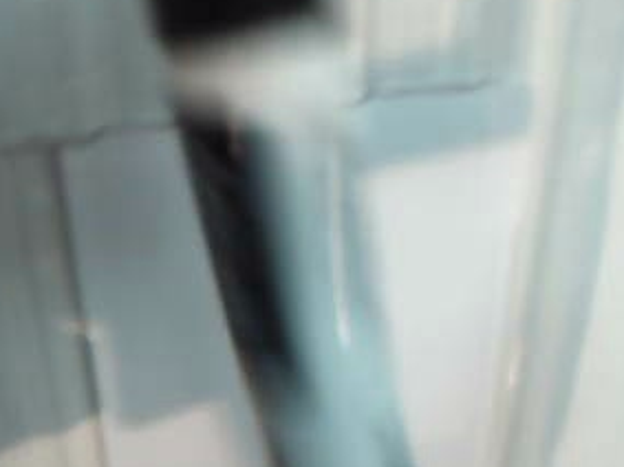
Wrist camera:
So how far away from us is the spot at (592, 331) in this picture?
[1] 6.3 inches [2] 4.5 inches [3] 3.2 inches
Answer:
[1]
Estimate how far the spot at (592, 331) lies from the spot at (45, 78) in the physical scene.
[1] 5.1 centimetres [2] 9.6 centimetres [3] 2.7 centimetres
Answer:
[2]
